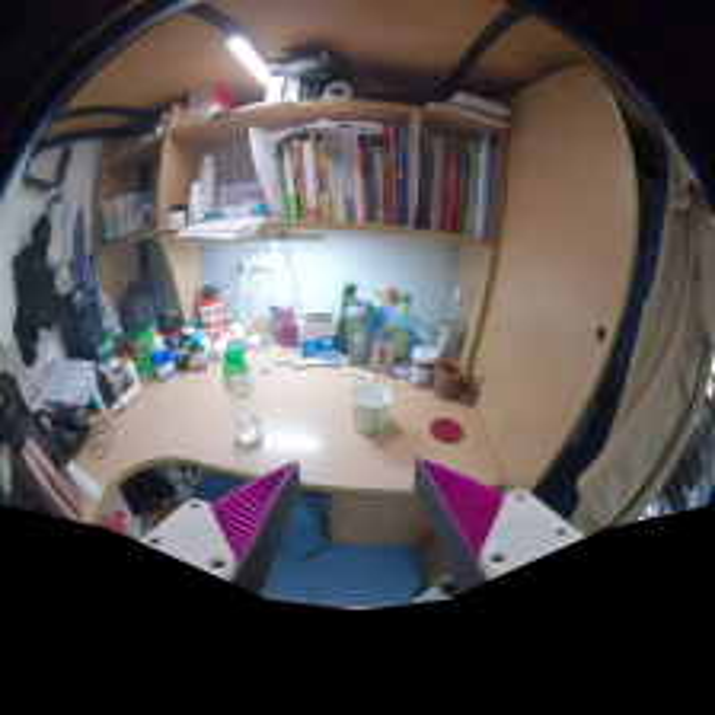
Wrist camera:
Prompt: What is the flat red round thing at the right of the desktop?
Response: a dark red disc, like a coaster

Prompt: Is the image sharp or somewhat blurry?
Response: somewhat blurry

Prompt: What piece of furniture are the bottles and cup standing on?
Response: desk

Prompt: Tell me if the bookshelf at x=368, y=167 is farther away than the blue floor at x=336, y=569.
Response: No.

